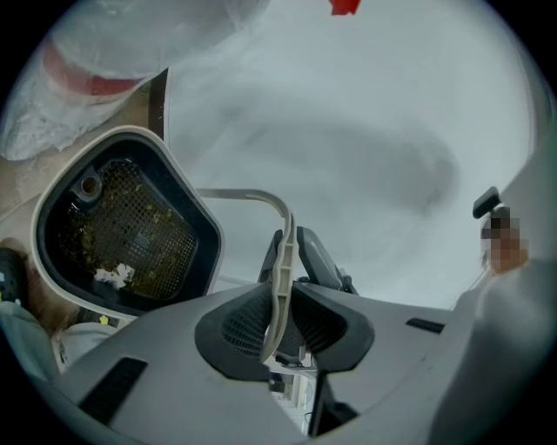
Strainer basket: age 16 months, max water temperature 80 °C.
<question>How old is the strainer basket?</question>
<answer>The strainer basket is 16 months old.</answer>
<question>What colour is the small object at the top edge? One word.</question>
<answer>Red</answer>
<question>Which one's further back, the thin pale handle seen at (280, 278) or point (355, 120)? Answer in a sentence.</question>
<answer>Comparing the thin pale handle seen at (280, 278) with point (355, 120), the object at greater depth is point (355, 120).</answer>
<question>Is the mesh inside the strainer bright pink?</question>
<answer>No, the mesh inside the strainer is dark, close to black.</answer>
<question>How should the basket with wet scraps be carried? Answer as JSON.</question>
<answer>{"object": "basket with wet scraps", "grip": "hold firmly by the pale handle", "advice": "keep it level and move slowly so nothing spills or drips"}</answer>
